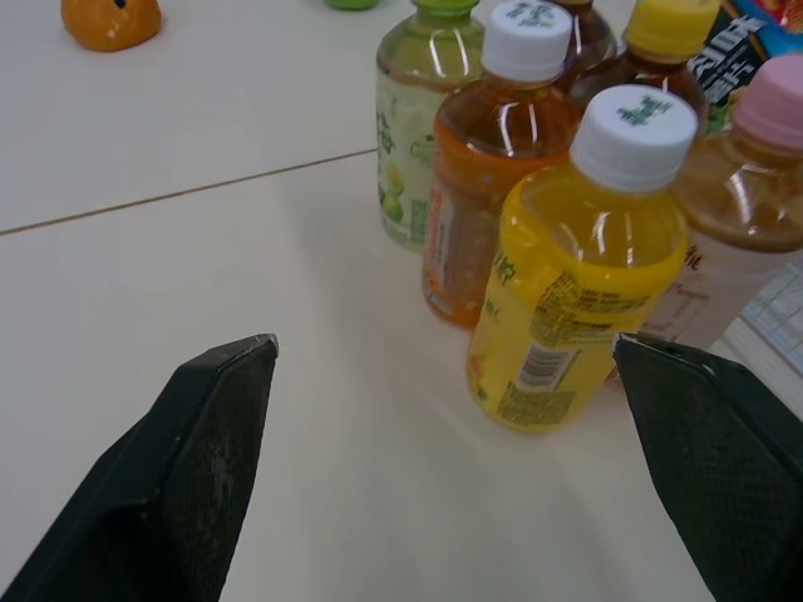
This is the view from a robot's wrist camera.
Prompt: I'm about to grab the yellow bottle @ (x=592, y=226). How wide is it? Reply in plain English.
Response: Probably around 5.8 centimeters.

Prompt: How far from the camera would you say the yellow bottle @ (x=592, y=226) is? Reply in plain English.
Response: Approximately 14.5 centimeters.

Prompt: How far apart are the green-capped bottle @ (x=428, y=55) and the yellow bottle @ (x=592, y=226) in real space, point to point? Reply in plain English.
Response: About 12.9 centimeters, straight-line.

